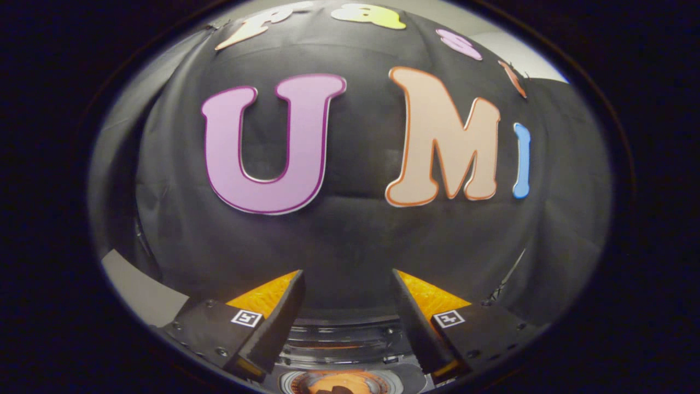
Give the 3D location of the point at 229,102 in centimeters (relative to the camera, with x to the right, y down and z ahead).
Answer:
(-24.7, -23.5, 23.3)

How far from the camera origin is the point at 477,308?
2.41 inches

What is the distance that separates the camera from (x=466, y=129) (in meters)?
0.282

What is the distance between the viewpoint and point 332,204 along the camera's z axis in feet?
1.036

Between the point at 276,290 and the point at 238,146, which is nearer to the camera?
the point at 276,290

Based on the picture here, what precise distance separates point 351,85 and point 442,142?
0.201 m

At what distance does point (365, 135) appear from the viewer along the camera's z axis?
0.908ft

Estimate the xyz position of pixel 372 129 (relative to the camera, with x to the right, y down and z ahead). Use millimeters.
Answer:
(31, -142, 274)

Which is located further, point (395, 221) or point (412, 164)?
point (395, 221)

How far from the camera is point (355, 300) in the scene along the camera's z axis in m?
0.401

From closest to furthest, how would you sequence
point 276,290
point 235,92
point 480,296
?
point 276,290 → point 235,92 → point 480,296

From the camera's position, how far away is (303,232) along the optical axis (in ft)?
1.095

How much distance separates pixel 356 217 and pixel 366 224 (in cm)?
2.5

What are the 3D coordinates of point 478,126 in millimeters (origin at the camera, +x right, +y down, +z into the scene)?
(273, -195, 284)

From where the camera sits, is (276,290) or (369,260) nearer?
(276,290)

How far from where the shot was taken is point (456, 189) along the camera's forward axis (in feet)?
1.061

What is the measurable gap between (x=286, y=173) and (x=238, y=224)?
0.173m

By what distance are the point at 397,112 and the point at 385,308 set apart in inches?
21.42

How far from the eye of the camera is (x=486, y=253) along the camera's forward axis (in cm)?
41.1

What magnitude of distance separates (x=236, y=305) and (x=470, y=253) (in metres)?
0.513

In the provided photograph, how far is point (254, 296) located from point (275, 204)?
0.245m

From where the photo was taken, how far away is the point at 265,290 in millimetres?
99

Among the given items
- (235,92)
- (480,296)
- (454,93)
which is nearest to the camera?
(235,92)
